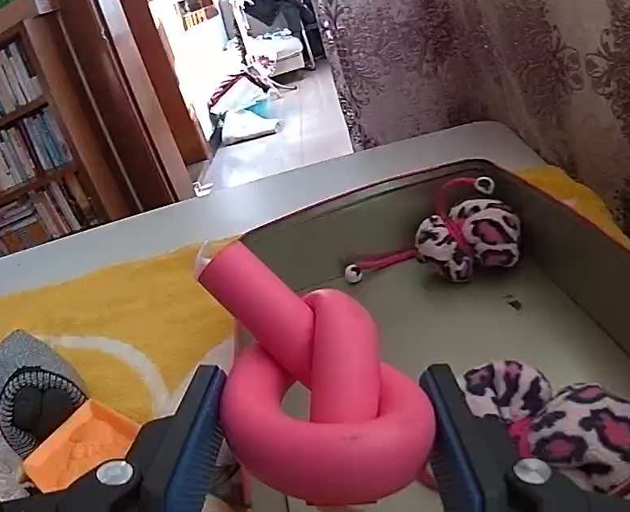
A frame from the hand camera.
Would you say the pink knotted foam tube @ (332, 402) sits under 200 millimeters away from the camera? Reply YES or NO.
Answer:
YES
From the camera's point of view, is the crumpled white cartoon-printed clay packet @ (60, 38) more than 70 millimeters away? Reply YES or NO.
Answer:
I don't see any crumpled white cartoon-printed clay packet in this image.
